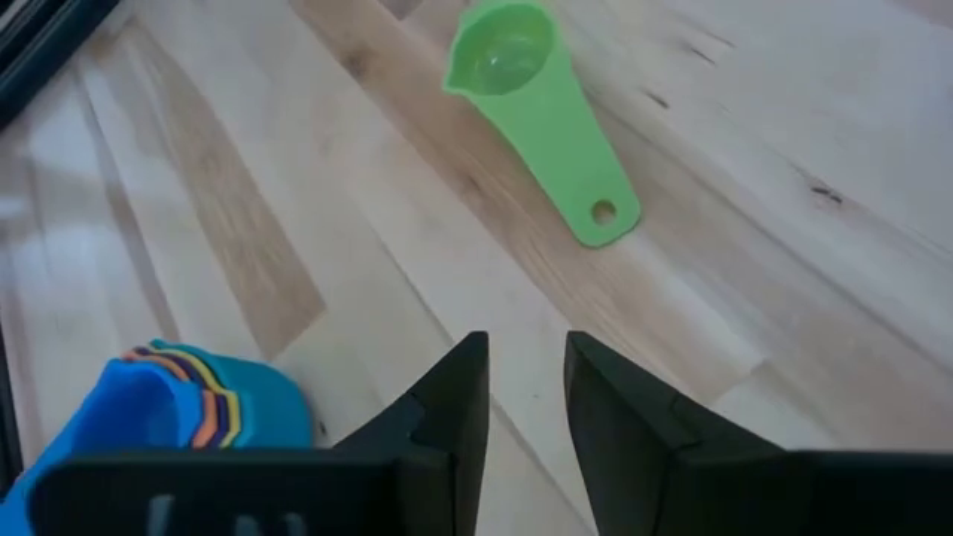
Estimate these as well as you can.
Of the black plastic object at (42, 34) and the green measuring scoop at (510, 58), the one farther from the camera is the black plastic object.
